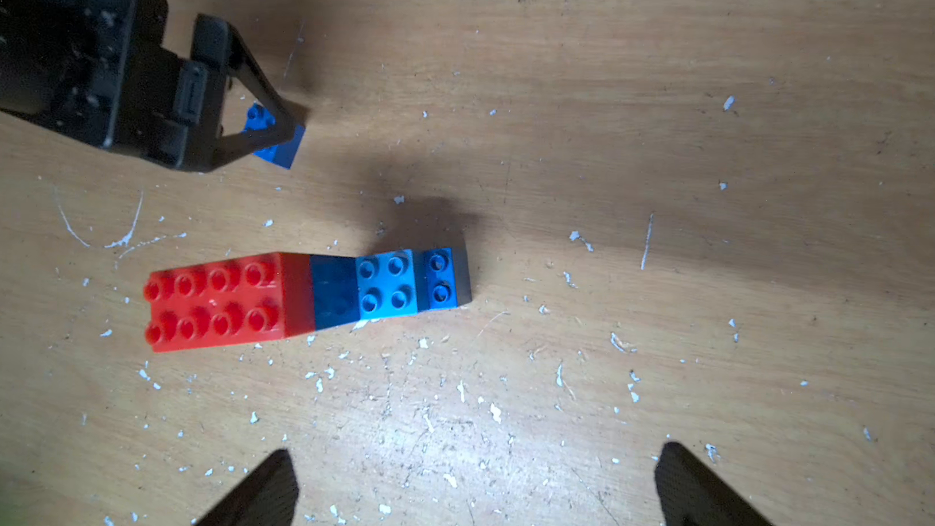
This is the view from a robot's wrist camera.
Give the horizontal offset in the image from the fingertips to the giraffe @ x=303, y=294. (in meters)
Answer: left 0.068 m
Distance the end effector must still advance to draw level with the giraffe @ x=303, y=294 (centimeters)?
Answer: 7.2 cm
